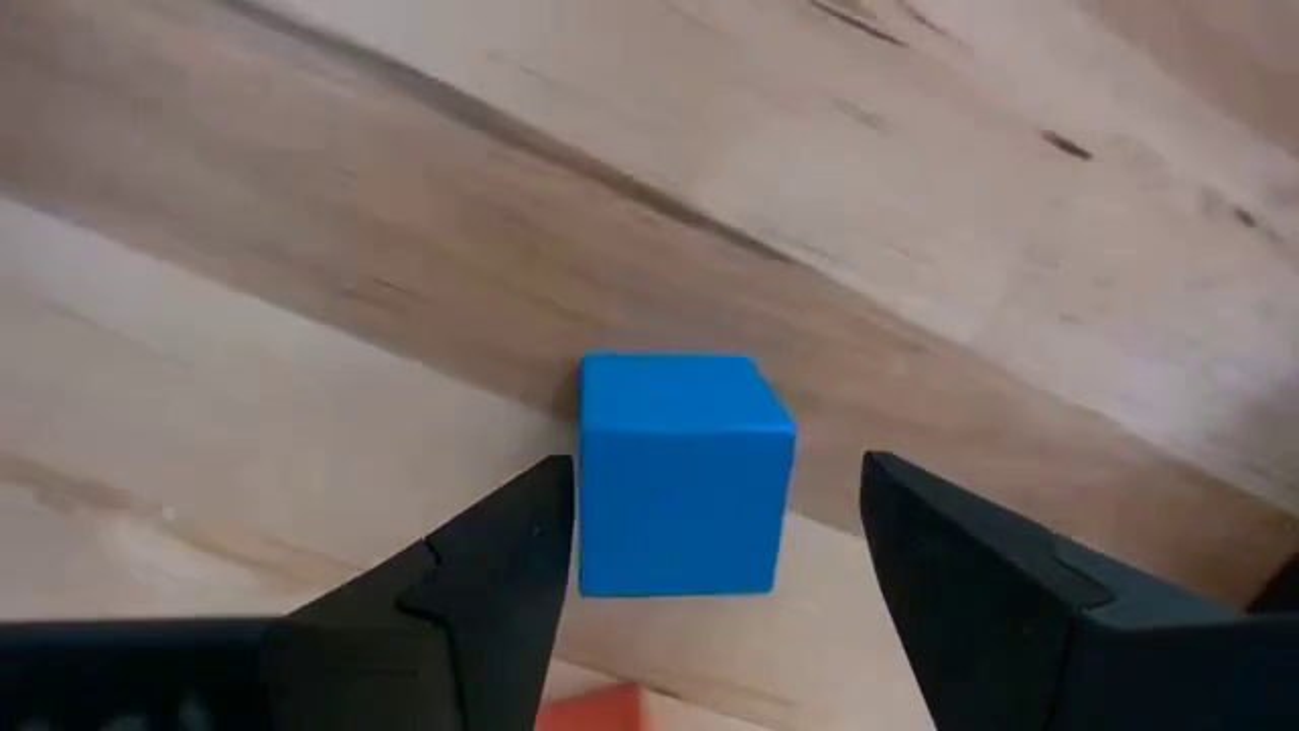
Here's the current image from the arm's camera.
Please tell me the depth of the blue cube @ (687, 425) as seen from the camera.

3.6 inches

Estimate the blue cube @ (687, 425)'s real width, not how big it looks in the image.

1.2 inches

